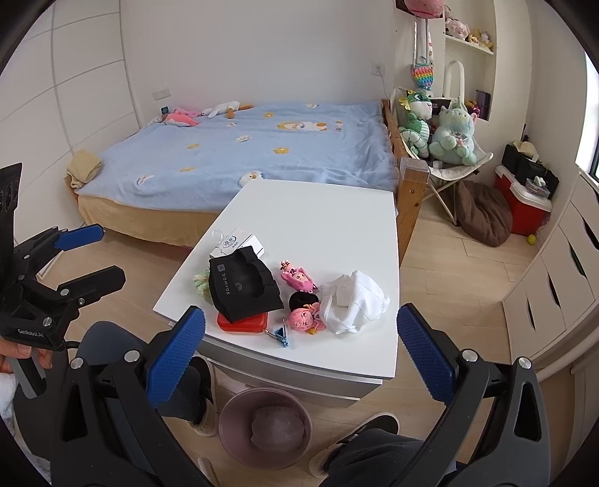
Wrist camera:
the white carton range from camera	333 mm
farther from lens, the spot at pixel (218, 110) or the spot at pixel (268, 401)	the spot at pixel (218, 110)
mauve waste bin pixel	(266, 427)
